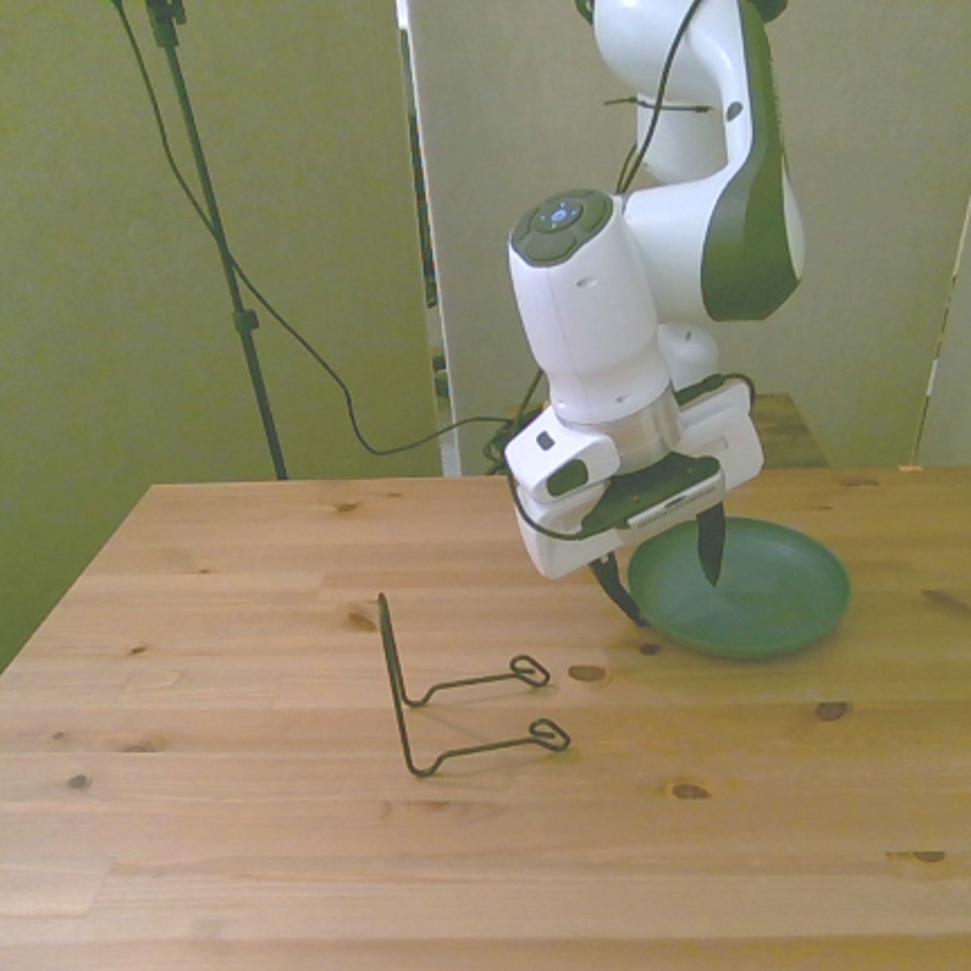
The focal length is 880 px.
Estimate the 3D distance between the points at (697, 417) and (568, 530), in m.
0.127
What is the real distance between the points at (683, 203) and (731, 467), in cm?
20.2
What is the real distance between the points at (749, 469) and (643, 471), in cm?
10.4
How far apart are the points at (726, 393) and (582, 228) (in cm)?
19.1
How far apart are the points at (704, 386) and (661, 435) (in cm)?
6.6
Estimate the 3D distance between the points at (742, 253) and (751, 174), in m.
0.056
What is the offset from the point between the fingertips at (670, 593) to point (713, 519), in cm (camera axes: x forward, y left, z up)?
-4.5, -2.9, 6.4
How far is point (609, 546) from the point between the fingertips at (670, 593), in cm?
9.9
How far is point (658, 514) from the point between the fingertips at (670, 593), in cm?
10.4
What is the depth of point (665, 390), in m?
0.611
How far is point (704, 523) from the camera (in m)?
0.720
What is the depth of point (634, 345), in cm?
57.1
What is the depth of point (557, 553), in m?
0.673
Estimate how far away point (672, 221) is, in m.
0.589
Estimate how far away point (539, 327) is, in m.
0.564
